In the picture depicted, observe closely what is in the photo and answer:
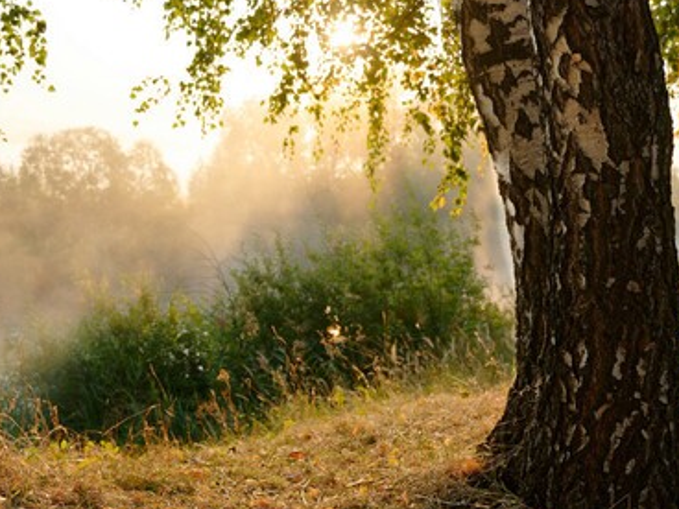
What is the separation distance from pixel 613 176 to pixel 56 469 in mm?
2602

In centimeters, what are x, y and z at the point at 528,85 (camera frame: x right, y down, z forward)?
(76, -68, 368)

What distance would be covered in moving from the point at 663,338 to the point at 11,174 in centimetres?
1706

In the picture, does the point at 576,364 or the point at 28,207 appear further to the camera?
the point at 28,207

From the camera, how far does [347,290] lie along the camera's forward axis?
33.4 feet

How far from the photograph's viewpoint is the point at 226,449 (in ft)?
18.1

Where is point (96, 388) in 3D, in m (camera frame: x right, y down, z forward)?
(-2.40, 1.31, 9.58)

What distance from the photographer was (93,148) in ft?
63.0

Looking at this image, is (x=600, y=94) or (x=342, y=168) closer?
(x=600, y=94)

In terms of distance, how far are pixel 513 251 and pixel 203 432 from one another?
5.02 metres

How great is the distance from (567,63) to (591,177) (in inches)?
15.3

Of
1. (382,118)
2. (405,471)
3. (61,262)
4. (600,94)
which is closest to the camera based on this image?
(600,94)

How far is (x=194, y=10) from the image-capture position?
221 inches

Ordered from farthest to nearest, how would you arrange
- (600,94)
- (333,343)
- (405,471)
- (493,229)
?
(493,229) → (333,343) → (405,471) → (600,94)

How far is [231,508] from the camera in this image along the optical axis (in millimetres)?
4162

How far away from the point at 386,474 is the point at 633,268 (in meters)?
1.71

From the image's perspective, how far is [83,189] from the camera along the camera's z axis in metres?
19.2

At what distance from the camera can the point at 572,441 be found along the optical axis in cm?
335

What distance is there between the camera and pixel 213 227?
19.6m

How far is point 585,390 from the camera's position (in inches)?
129

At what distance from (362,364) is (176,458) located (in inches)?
175

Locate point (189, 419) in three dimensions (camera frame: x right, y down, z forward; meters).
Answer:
(-1.33, 1.45, 8.56)

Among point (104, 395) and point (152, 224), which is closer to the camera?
point (104, 395)
